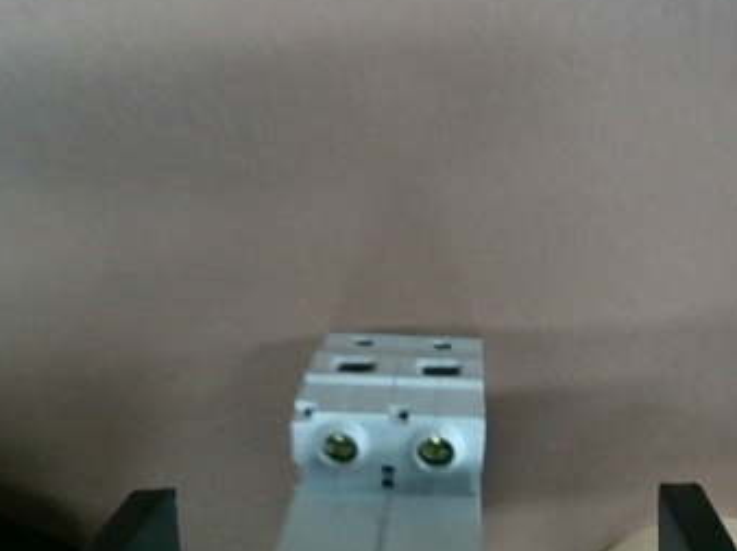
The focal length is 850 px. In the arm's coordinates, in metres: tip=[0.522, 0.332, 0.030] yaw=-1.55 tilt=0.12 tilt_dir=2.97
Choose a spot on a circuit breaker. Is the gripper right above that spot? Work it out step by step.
Circuit breaker: at (384, 543)
Spot straight below the gripper: (418, 504)
Error right in the picture ≈ -0.004 m
Error up in the picture ≈ 0.004 m
Picture right, in the arm's axes = (cos(yaw), sin(yaw)) = (cos(-1.55), sin(-1.55)) = (0.021, -1.000)
Picture up, in the arm's axes = (-sin(yaw), cos(yaw)) = (1.000, 0.021)
Move = error right × picture right + error up × picture up = -0.004 × (0.021, -1.000) + 0.004 × (1.000, 0.021) = (0.004, 0.004) m
Target = tip + move = (0.522, 0.332) + (0.004, 0.004) = (0.526, 0.336) m
Length of the move = √(0.004² + 0.004²) = 0.006 m
Lined up (within 0.02 m)? 0.006 < 0.02, so yes
